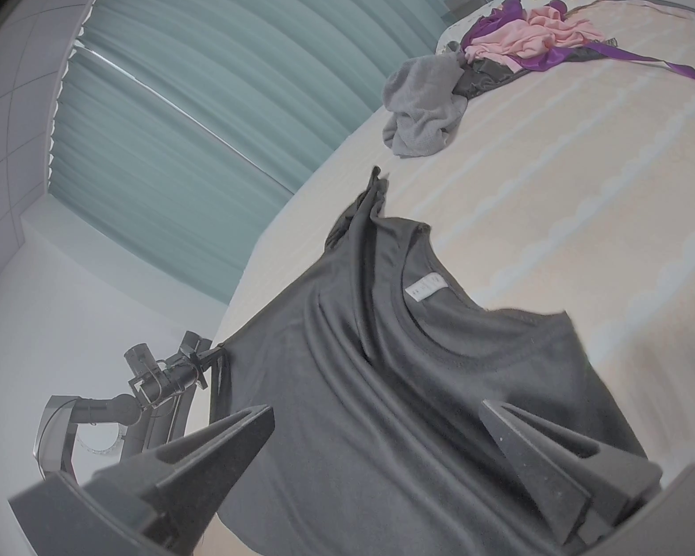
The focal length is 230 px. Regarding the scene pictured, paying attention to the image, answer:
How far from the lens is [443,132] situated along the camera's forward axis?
29.7 centimetres

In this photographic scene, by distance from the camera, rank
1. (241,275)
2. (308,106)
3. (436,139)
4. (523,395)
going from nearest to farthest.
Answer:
(523,395) → (436,139) → (308,106) → (241,275)

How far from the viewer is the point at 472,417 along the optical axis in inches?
4.31

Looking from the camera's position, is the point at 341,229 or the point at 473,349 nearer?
the point at 473,349

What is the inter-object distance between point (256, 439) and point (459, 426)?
0.372 feet

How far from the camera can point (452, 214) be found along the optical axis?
0.218 m

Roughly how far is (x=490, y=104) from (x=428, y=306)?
1.172 feet

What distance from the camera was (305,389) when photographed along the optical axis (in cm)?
24.5

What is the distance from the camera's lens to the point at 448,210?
0.226 meters

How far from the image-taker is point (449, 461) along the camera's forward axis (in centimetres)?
10.2

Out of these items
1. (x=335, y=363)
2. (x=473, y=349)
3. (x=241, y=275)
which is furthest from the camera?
(x=241, y=275)

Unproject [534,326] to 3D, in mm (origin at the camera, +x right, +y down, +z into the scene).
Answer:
(111, 28, 109)

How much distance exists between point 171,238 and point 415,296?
249.4cm

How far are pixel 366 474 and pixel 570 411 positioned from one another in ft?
0.460

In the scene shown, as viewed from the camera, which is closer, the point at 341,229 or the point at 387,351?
the point at 387,351

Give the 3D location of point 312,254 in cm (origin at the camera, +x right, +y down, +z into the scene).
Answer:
(-7.2, -4.9, 47.4)

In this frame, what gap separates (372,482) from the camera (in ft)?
0.411

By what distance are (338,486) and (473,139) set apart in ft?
1.363

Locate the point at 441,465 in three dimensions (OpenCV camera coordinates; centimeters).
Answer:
(5.4, 11.2, 10.4)

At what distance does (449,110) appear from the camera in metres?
0.305

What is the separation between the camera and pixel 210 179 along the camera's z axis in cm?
157.8

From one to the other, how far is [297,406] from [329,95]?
5.304ft

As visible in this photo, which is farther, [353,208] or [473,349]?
[353,208]
